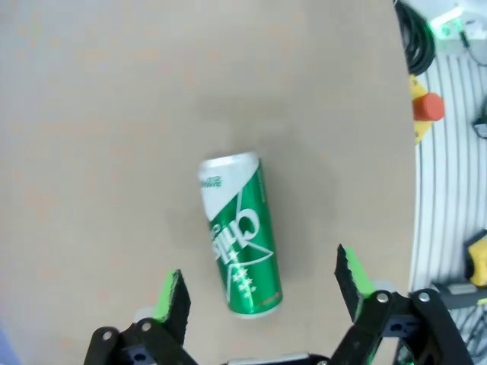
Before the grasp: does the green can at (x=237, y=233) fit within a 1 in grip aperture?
no

